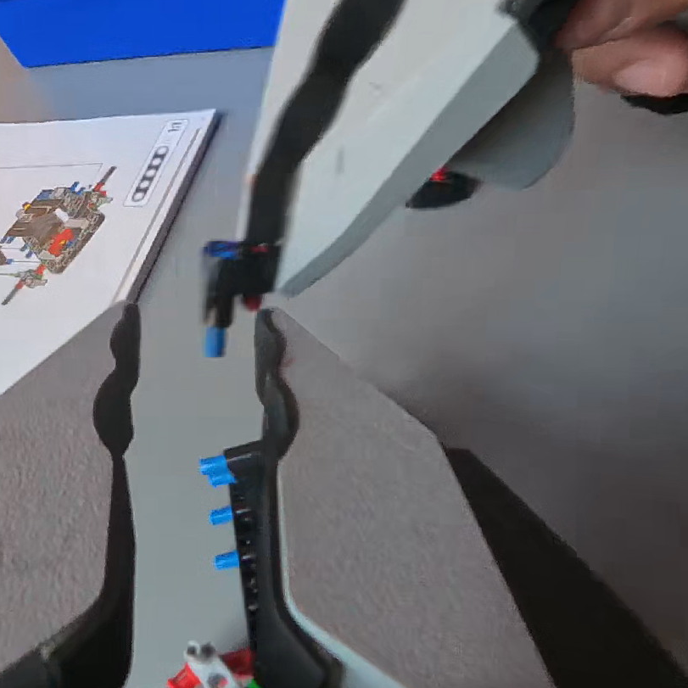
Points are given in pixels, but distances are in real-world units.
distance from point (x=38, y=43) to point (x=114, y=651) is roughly 44.5 cm
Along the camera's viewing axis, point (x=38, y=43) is 41.3 cm out.
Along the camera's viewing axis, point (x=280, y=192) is 15.9 cm out.
